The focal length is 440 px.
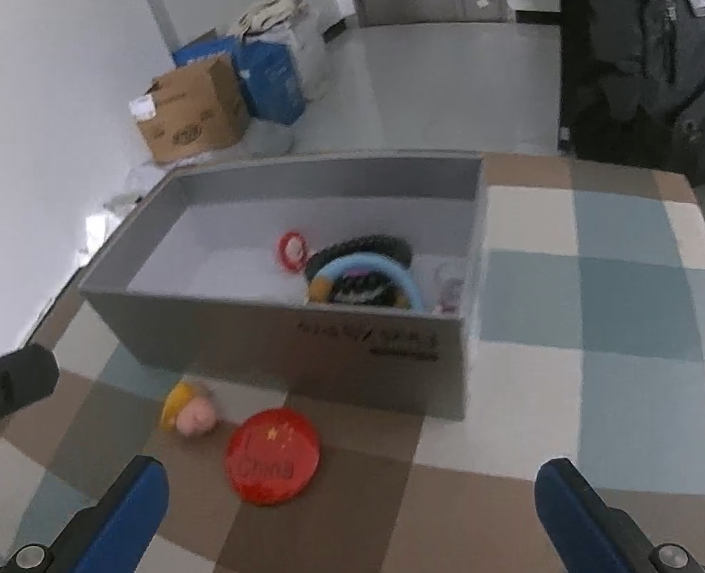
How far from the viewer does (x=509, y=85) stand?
1.346m

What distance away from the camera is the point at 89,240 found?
0.986 meters

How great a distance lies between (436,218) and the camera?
8.41 inches

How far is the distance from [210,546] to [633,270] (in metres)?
0.237

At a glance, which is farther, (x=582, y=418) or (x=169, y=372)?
(x=169, y=372)

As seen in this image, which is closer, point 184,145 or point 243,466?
point 243,466

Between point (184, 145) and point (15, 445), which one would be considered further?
point (184, 145)

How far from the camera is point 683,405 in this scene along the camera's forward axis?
0.461 ft

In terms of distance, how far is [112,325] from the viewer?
0.200 metres

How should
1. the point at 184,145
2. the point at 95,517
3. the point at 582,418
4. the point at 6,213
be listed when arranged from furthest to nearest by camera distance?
1. the point at 184,145
2. the point at 6,213
3. the point at 582,418
4. the point at 95,517

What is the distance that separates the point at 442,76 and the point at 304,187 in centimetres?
150.0

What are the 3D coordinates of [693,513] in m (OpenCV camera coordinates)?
(0.127, 0.079, 0.110)

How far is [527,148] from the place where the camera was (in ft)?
3.432

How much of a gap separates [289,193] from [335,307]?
0.376ft

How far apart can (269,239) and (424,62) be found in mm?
1665

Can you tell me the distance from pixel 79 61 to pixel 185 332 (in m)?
1.128

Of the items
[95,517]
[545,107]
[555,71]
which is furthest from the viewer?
[555,71]

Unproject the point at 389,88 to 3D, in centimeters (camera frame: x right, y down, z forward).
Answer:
(13.1, -71.5, 147.2)

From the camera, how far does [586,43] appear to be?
355 mm

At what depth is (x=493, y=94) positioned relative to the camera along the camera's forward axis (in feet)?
4.313

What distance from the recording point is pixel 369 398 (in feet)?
0.563

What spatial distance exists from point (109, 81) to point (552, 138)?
1.205m

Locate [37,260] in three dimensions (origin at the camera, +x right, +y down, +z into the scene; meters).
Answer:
(-0.763, -0.086, 0.875)
